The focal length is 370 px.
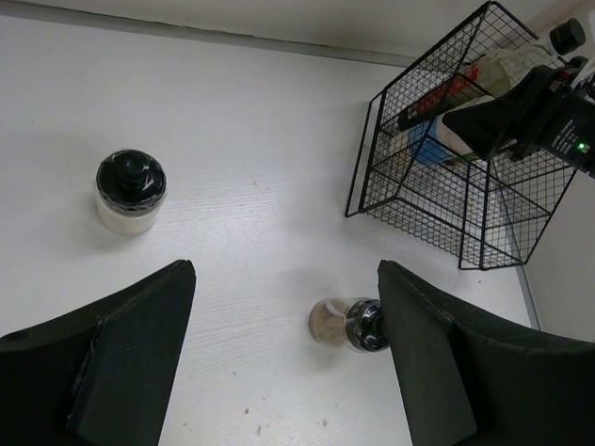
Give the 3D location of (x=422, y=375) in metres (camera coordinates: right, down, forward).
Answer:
(0.033, 0.040, 0.096)

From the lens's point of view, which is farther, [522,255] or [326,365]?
[522,255]

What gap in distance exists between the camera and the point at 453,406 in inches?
3.04

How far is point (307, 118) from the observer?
0.56 m

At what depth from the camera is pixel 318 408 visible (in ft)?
1.53

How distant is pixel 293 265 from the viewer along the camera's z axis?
0.50 m

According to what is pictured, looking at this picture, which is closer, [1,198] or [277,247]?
[1,198]

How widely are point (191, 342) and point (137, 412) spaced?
1.127ft

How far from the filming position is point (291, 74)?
568 millimetres

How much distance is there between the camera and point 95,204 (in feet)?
1.34

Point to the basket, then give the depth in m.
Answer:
(448, 199), 0.657 m

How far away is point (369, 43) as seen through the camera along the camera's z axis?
2.142 feet

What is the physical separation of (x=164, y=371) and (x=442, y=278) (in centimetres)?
57.4

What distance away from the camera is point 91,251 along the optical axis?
39.6cm

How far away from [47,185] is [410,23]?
0.59 metres

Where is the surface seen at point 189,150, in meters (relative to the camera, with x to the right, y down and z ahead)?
(-0.137, -0.093, 0.470)

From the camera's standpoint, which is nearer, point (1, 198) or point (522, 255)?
point (1, 198)

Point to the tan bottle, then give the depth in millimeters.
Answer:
[349,324], 407 millimeters

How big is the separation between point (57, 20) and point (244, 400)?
499 millimetres
